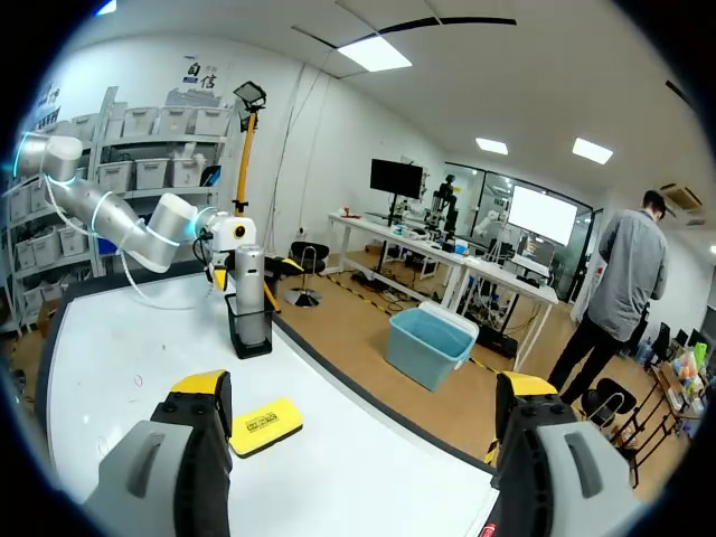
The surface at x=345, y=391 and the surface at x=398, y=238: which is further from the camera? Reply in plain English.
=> Of the surface at x=345, y=391 and the surface at x=398, y=238, the one farther from the camera is the surface at x=398, y=238.
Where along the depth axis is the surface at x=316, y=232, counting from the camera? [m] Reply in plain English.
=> Measured from the camera, the surface at x=316, y=232 is 3.27 metres away.
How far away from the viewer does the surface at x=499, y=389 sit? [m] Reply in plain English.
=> The photo places the surface at x=499, y=389 at a depth of 0.08 metres.
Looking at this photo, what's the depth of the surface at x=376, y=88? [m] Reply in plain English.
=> From the viewpoint of this photo, the surface at x=376, y=88 is 2.68 metres away.
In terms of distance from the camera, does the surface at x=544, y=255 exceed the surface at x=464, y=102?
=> nope
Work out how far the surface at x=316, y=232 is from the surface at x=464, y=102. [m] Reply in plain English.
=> The distance separating the surface at x=316, y=232 and the surface at x=464, y=102 is roughly 2.86 metres.
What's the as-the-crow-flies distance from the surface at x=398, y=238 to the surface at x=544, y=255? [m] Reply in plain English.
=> A string stretched from the surface at x=398, y=238 to the surface at x=544, y=255 would measure 1.35 metres.
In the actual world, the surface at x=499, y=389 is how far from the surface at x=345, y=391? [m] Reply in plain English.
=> A string stretched from the surface at x=499, y=389 to the surface at x=345, y=391 would measure 0.33 metres.
